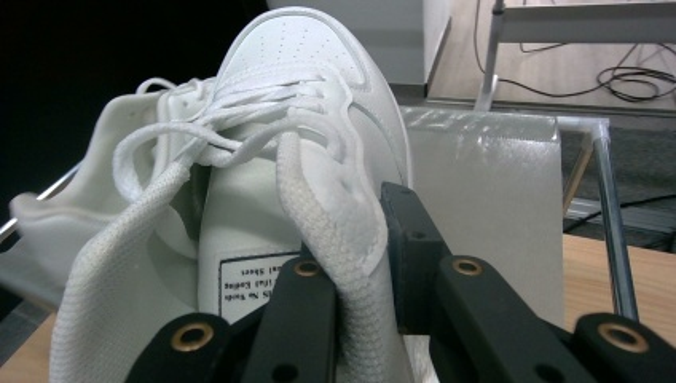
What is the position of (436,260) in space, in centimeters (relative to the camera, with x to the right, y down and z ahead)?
(2.2, 1.6, 7.7)

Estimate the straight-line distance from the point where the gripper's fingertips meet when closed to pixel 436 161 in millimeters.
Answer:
186

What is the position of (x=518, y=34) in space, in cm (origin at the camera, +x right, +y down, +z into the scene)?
(75.3, -64.9, 142.7)

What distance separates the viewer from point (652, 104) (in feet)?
4.666

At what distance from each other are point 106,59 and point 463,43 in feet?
5.857

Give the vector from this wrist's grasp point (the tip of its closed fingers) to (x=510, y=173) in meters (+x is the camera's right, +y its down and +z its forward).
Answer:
(0.120, -0.020, 0.144)

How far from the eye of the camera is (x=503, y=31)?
1437 mm

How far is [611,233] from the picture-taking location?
0.691 ft

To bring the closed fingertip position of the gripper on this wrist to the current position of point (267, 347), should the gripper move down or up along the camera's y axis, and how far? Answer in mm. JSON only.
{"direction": "down", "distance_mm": 17}

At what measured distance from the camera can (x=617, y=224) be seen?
0.212 metres

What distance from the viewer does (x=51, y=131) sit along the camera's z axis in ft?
3.309

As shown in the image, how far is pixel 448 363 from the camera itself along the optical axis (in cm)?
6.8

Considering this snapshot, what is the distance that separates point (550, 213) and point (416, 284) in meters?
0.194

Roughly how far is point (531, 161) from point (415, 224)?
0.219 metres

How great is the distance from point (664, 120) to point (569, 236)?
1420 millimetres

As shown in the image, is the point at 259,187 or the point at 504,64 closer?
the point at 259,187

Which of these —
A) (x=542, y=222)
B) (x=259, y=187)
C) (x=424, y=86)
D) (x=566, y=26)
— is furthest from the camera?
(x=424, y=86)

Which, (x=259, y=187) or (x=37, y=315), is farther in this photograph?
(x=37, y=315)

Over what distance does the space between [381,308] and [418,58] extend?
1.707m

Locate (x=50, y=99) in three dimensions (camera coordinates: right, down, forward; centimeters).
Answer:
(-82.9, -26.4, 99.3)

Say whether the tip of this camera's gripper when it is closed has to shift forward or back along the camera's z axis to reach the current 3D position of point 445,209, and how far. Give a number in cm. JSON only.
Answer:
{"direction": "forward", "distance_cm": 13.7}

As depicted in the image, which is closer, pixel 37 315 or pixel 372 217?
pixel 372 217

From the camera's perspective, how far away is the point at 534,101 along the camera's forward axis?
1.570 m

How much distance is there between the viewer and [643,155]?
4.149 ft

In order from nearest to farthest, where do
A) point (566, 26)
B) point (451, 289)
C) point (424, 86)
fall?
point (451, 289) < point (566, 26) < point (424, 86)

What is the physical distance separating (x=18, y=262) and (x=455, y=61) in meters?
2.016

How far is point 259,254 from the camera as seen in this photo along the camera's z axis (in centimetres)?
10.0
